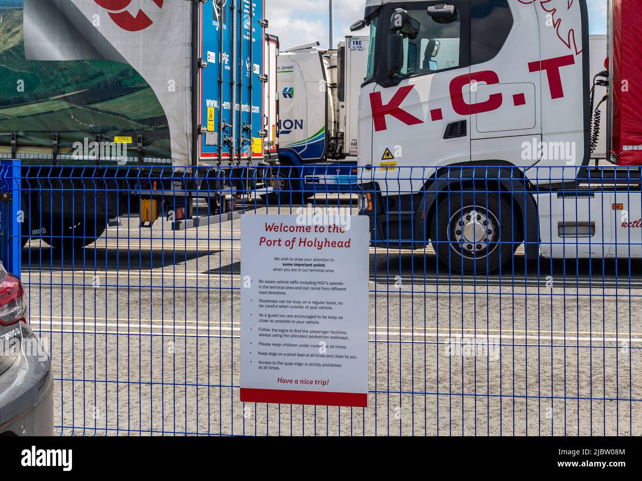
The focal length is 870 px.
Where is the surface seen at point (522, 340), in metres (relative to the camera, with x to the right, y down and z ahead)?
(1.67, 0.83, 7.21)

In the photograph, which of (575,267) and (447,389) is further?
(575,267)

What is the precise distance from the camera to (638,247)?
30.4 feet

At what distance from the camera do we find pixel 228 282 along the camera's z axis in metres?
8.96

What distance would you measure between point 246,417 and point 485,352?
2497mm

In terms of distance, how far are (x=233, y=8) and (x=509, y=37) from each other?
157 inches

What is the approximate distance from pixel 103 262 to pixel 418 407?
23.3 ft

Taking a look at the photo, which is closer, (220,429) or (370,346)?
(220,429)

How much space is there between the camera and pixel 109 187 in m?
11.0

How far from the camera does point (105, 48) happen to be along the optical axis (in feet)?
36.6

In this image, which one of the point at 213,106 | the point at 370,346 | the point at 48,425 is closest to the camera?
the point at 48,425

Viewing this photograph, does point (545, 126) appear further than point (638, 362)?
Yes

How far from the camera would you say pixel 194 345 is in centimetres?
728

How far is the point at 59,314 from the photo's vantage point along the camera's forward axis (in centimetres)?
871

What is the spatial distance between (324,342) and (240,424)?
46.8 inches

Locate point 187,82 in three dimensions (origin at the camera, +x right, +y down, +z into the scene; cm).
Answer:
(-169, -199, 1098)

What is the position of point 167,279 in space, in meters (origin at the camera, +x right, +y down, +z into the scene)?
(-1.86, 0.48, 10.59)

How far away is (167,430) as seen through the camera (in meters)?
4.96

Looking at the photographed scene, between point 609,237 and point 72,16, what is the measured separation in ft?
23.3

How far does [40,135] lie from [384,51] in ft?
15.4

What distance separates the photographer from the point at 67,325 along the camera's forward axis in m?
8.11

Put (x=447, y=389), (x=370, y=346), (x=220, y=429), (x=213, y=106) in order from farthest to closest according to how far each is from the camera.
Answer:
(x=213, y=106)
(x=370, y=346)
(x=447, y=389)
(x=220, y=429)

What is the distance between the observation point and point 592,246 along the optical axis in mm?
8431
